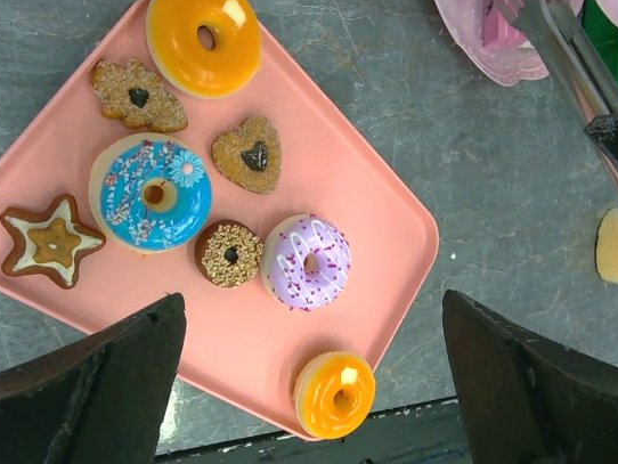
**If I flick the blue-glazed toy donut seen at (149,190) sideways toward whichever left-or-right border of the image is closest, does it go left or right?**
left

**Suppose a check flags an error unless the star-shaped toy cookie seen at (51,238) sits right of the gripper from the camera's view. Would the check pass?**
no

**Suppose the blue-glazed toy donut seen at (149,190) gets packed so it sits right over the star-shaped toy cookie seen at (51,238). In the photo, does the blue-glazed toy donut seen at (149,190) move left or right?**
left

